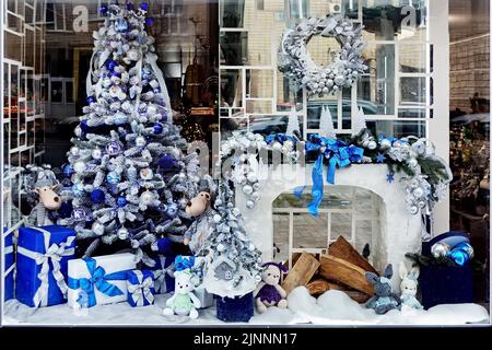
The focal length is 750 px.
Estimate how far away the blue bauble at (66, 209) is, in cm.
469.1
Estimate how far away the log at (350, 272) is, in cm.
442.2
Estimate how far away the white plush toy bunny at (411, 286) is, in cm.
427.0
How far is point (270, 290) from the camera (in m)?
4.301
